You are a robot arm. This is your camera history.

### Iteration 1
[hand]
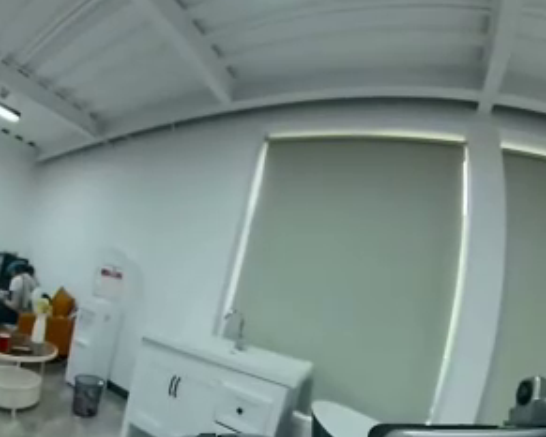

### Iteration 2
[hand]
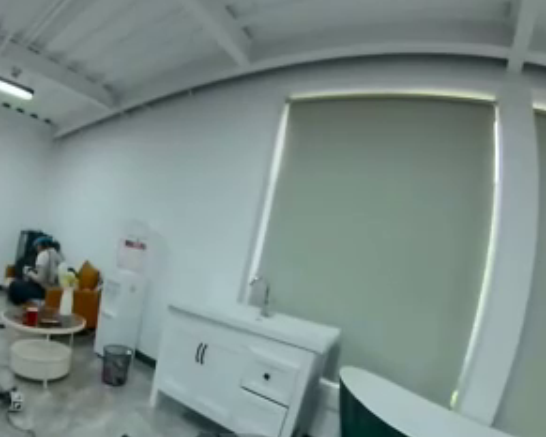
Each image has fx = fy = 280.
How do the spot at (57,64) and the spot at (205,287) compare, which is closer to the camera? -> The spot at (205,287).
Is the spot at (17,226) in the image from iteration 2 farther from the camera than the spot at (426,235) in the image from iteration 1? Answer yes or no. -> Yes.
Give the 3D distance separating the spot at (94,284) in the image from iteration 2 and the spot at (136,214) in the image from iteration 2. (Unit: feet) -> 3 feet.
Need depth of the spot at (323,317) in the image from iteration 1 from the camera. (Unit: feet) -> 6 feet.
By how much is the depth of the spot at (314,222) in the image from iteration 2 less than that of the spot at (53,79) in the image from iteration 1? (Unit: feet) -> 1 foot.
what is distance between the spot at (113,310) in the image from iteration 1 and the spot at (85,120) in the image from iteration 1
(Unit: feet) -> 8 feet.
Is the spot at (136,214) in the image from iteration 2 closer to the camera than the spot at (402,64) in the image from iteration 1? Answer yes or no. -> No.
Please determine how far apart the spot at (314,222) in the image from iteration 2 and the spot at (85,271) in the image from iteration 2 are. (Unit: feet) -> 8 feet.
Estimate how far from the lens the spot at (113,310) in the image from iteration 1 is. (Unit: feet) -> 7 feet.
